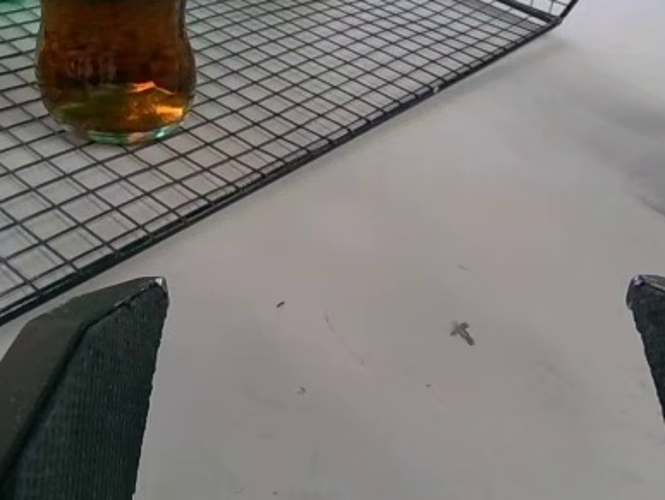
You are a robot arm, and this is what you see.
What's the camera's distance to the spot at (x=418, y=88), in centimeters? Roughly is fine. Approximately 30 cm.
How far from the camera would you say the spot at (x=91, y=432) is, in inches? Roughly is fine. Its depth is about 3 in.
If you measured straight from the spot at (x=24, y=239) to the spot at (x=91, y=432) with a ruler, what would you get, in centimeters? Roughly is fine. 12 cm
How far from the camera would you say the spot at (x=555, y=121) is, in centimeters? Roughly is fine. That's 30 cm.
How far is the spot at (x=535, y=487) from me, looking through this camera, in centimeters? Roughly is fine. Looks like 15 cm.
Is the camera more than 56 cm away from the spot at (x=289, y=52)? Nope.
